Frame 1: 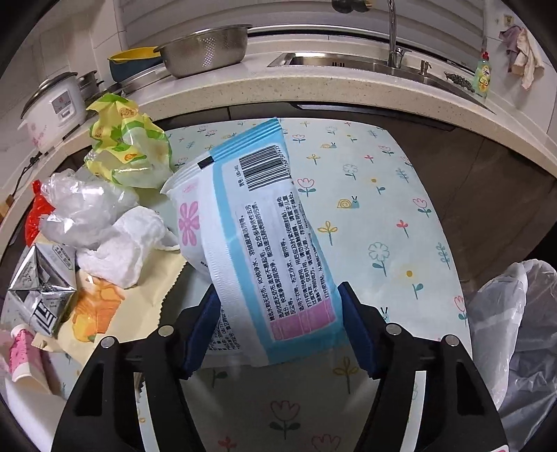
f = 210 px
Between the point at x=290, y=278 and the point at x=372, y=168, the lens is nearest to the point at x=290, y=278.
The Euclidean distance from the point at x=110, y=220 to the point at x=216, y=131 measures 0.22 m.
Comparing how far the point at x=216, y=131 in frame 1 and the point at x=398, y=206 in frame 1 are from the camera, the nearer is the point at x=398, y=206 in frame 1.
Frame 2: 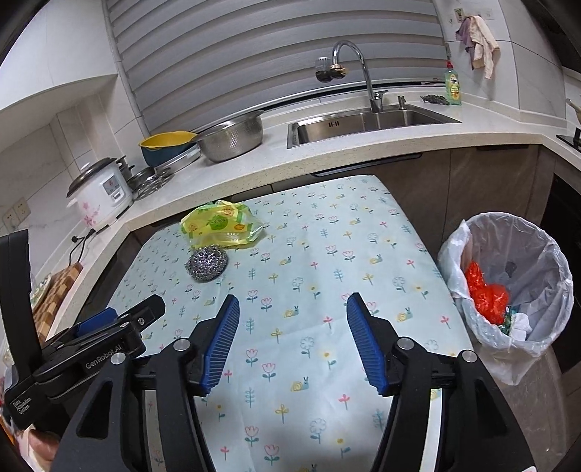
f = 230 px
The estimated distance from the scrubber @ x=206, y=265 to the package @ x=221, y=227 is 0.09 m.
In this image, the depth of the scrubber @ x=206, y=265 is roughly 0.37 m.
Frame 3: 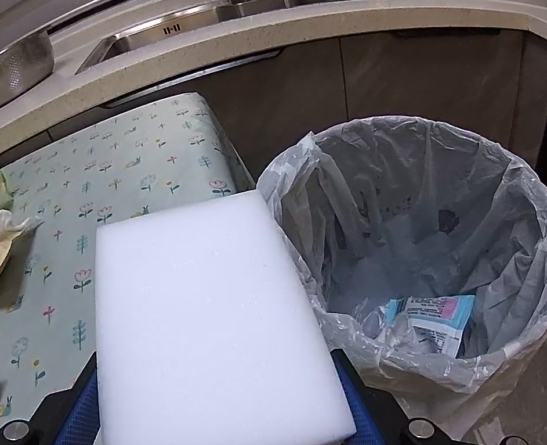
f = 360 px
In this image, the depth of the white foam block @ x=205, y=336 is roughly 0.10 m.
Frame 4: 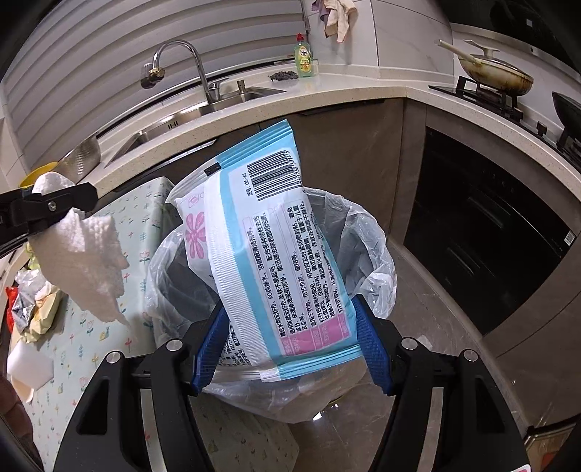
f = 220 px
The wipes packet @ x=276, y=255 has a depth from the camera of 0.09 m.
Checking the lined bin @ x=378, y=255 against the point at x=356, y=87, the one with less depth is the lined bin @ x=378, y=255.
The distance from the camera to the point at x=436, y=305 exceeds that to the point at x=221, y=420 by 0.64 m.
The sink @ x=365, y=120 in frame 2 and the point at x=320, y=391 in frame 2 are 1.00 m apart.
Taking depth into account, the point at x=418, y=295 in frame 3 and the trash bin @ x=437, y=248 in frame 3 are 0.08 m apart.
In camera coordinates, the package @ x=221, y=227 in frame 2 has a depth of 0.42 m.
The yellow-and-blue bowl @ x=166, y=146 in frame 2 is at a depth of 0.80 m.
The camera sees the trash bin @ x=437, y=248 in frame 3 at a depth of 0.41 m.
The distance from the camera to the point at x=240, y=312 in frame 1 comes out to 0.09 m.
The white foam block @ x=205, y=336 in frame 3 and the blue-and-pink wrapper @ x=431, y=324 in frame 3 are 0.35 m apart.
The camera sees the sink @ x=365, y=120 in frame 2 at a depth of 0.88 m.
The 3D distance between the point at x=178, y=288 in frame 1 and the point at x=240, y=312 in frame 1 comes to 0.07 m.
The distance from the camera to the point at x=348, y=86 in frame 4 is 0.52 m.
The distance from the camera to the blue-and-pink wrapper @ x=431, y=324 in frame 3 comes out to 0.37 m.
